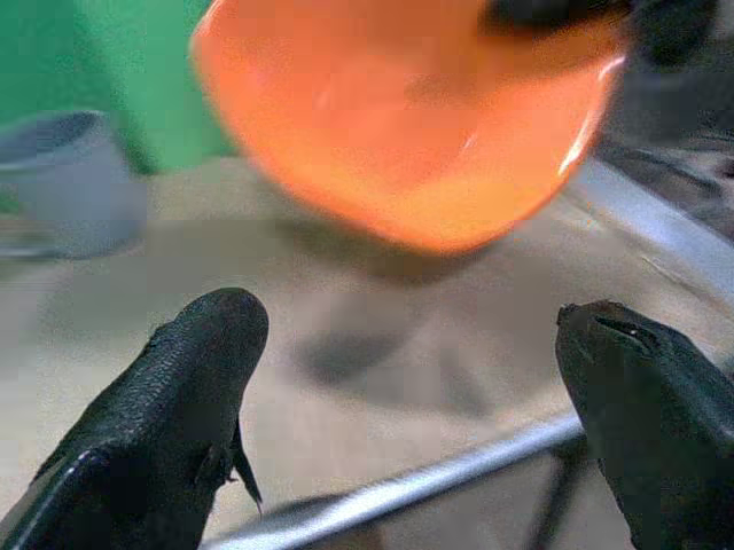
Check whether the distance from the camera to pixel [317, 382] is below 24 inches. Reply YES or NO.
YES

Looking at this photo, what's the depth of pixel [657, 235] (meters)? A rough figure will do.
Its depth is about 0.29 meters.

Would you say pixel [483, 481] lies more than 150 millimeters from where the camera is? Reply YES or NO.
YES

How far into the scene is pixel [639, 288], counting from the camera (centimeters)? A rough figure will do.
26 centimeters from the camera.

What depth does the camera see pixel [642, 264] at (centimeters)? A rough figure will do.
Roughly 27 centimeters.

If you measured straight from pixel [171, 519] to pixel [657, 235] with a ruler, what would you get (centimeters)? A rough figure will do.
Around 31 centimeters.

